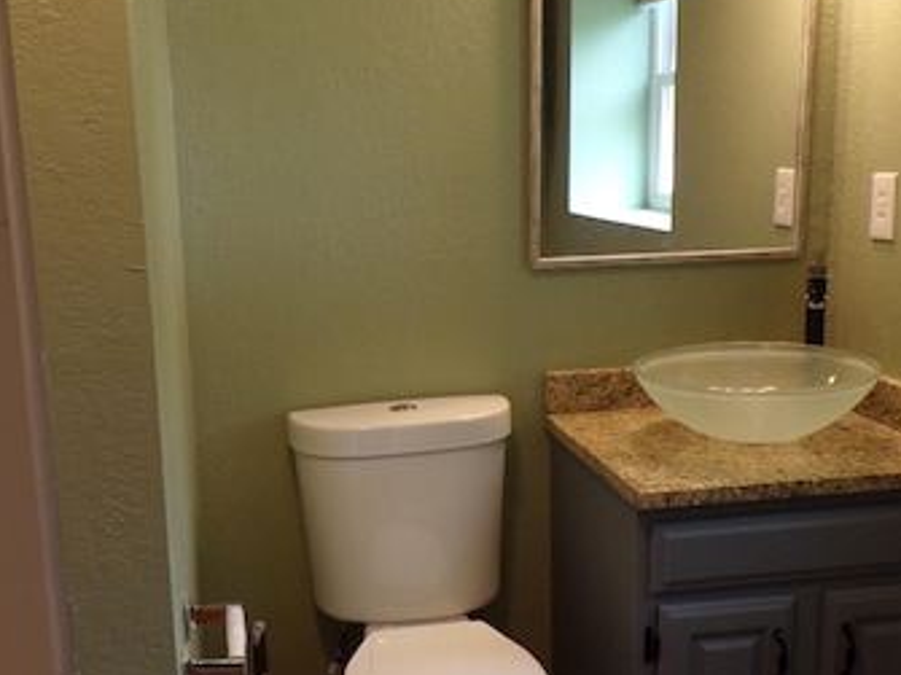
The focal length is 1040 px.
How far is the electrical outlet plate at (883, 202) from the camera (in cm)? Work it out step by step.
Edge pixels: (885, 171), (880, 242)
Real span ≈ 13.4 cm
Span in pixels = √((885 - 880)² + (242 - 171)²) = 71 px
Depth = focal length × real span / span in pixels = 1040 × 13.4 / 71 = 196.3 cm
